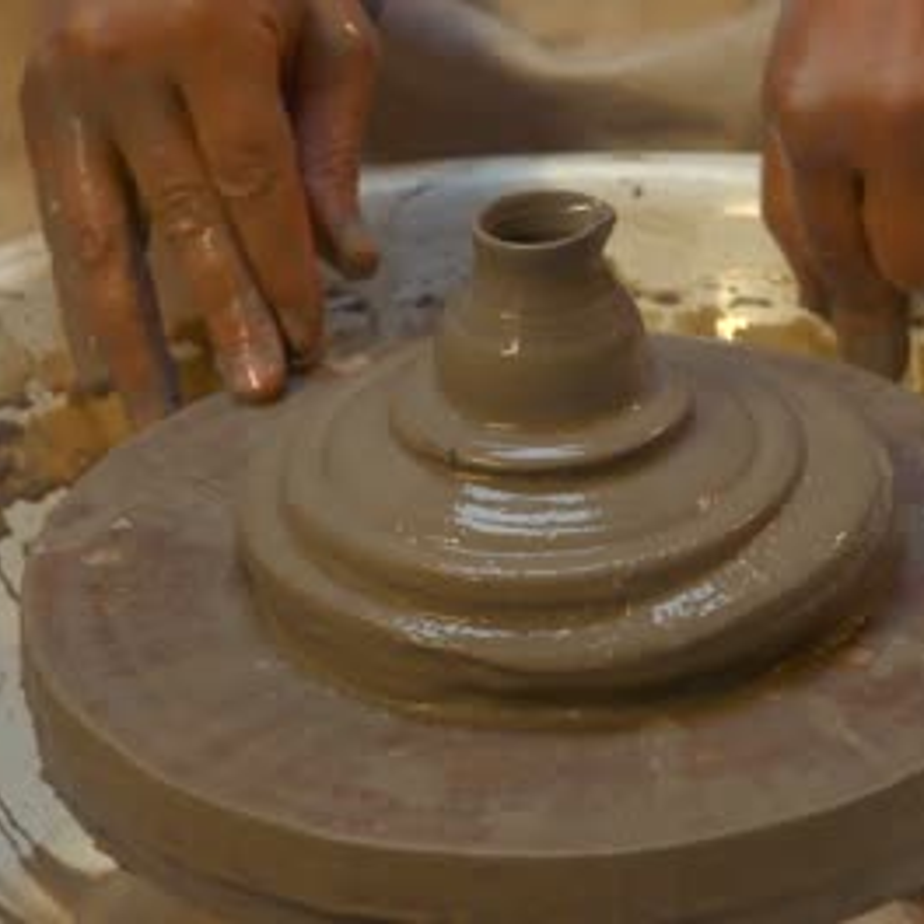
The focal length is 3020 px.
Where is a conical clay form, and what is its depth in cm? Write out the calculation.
Location: (558, 495)
Edges: (243, 516), (887, 481)
Span in the image = sqrt((887 - 243)^2 + (516 - 481)^2) = 645 px
True span ≈ 18.5 cm
Distance from the camera = focal length * true span / span in the image = 3020 * 18.5 / 645 = 86.6 cm
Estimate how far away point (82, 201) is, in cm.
108.8
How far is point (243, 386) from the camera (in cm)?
105.3
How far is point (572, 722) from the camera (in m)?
0.848
